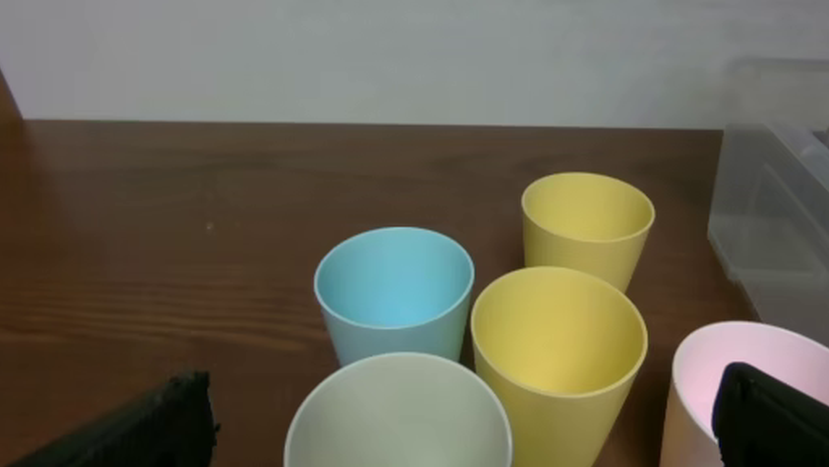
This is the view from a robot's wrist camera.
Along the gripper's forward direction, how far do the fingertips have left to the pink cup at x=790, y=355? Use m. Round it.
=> 0.10 m ahead.
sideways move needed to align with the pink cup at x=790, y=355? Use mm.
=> Maybe 143 mm right.
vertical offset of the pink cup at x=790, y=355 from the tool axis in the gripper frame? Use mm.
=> Move 81 mm down.
